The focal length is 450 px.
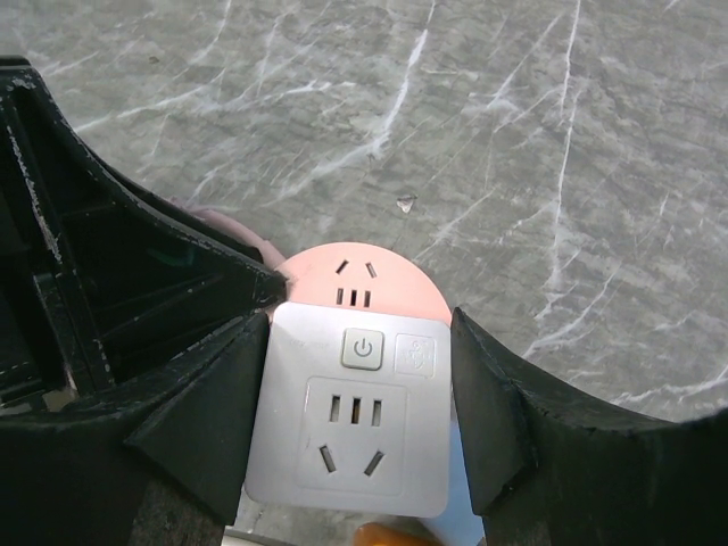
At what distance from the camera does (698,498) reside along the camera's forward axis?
38 millimetres

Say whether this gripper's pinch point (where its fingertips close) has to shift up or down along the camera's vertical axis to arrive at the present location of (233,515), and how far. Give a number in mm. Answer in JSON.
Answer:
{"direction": "down", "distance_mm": 46}

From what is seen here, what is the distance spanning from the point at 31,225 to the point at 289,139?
16.5 centimetres

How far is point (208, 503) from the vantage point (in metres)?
0.10

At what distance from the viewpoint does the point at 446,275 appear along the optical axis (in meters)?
0.24

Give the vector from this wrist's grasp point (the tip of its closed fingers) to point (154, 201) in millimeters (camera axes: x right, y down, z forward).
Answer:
(-84, -46, 32)

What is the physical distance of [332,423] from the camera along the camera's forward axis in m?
0.13

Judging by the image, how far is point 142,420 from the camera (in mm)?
73

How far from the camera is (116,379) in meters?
0.15

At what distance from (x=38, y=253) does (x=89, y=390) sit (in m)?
0.04

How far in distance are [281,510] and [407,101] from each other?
0.773 ft

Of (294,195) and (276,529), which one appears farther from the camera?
(294,195)

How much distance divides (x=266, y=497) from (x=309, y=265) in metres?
0.11

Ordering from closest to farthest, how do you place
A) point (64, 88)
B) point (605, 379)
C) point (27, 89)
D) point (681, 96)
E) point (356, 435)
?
1. point (27, 89)
2. point (356, 435)
3. point (605, 379)
4. point (64, 88)
5. point (681, 96)

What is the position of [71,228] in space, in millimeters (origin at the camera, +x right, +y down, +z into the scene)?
(-85, -12, 125)

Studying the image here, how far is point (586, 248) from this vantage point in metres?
0.26

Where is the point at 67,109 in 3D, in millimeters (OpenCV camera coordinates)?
(-177, -93, 256)

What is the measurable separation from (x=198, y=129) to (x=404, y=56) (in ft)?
0.45

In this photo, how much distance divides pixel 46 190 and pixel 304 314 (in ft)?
0.25

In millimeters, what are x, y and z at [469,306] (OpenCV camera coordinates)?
(52, 19, 241)

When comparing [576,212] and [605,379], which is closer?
[605,379]

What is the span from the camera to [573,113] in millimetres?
284

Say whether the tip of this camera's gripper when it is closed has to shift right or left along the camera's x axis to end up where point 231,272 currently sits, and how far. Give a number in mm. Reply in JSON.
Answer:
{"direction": "left", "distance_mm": 49}

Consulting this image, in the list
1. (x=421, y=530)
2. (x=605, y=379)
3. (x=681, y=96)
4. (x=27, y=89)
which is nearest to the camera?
(x=27, y=89)

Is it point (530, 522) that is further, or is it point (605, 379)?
point (605, 379)

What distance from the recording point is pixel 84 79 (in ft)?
0.86

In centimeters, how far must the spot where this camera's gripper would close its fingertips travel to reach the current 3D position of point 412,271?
7.3
